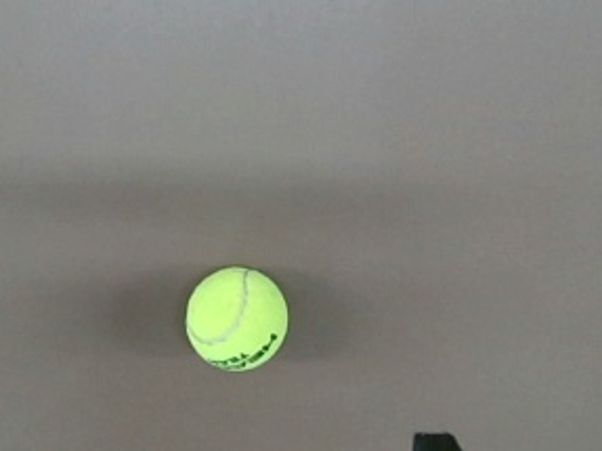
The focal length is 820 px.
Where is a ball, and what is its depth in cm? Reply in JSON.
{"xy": [238, 317], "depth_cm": 54.1}
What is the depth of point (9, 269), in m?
0.572
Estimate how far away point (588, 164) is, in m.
0.564
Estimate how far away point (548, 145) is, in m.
0.562
